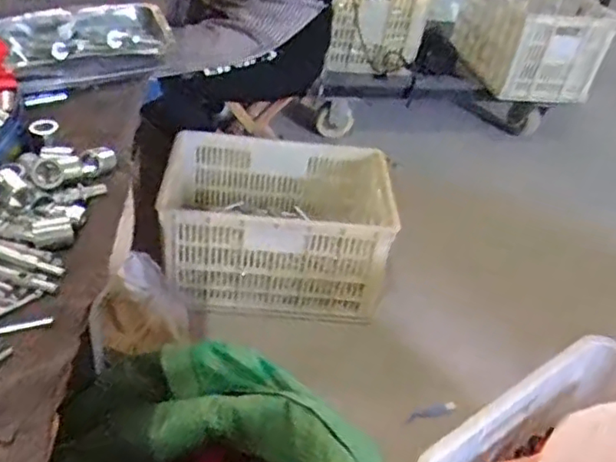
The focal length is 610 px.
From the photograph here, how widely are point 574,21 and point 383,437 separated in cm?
126.4

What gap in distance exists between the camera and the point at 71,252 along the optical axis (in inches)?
21.42

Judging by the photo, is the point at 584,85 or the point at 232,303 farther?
the point at 584,85

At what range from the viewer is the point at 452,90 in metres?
2.039

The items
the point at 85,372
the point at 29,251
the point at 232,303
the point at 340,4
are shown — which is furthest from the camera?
the point at 340,4

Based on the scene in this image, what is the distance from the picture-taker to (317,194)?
1574mm

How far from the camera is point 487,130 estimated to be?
2.116 meters

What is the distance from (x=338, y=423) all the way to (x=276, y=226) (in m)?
0.553

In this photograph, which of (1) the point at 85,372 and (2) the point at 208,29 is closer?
(1) the point at 85,372

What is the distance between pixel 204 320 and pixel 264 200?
353mm

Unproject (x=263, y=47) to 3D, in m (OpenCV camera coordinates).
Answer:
(-0.107, -0.437, 1.445)

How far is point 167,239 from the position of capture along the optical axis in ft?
3.978

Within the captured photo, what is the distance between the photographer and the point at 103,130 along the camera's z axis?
807mm

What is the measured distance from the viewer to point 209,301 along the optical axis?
131.9cm

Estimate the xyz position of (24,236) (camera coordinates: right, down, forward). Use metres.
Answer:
(-0.254, 0.005, 0.535)

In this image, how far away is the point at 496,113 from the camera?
209.7cm

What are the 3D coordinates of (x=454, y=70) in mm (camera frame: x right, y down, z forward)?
(492, -542, 2074)

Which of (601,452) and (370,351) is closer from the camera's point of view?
(601,452)

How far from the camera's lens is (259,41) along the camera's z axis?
143.7cm

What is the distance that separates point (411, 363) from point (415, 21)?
1.152m

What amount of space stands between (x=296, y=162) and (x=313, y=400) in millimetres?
833

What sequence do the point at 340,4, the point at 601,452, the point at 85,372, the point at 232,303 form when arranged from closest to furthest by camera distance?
the point at 601,452 < the point at 85,372 < the point at 232,303 < the point at 340,4

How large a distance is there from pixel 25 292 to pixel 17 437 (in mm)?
141
